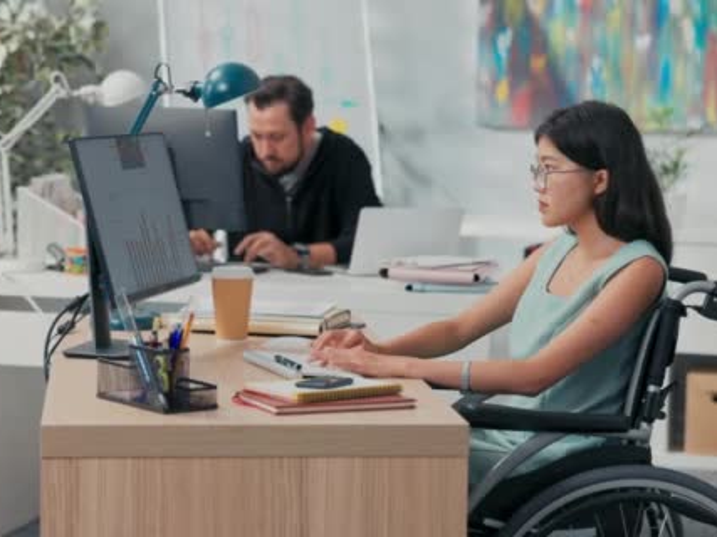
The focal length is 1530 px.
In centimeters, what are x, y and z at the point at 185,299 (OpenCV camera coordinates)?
(-39, 7, 346)

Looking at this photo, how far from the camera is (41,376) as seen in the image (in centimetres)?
385

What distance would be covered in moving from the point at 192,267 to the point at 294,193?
1497mm

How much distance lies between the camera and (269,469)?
6.66ft

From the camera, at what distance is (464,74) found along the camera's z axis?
5271mm

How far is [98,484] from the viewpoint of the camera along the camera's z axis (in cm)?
200

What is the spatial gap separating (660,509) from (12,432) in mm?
1942

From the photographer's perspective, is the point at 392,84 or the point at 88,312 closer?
the point at 88,312

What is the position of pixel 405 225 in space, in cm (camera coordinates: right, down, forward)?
(11, -10, 365)

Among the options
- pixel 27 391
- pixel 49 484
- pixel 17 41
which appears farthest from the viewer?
pixel 17 41

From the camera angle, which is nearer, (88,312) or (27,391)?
(88,312)

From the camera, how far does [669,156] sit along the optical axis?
495cm

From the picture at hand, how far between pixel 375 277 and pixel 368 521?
1.65 m

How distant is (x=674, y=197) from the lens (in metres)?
4.77

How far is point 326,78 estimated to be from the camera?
5143 millimetres

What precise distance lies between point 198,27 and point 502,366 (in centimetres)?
307

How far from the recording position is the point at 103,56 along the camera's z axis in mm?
5450

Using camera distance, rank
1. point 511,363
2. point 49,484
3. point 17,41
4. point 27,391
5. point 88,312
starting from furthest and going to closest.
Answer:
1. point 17,41
2. point 27,391
3. point 88,312
4. point 511,363
5. point 49,484

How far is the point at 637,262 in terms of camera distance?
246cm

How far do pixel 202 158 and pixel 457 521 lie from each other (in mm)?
1625

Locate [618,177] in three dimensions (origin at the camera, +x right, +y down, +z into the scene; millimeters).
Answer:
(430, -151, 2534)

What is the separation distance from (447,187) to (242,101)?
2.50 ft
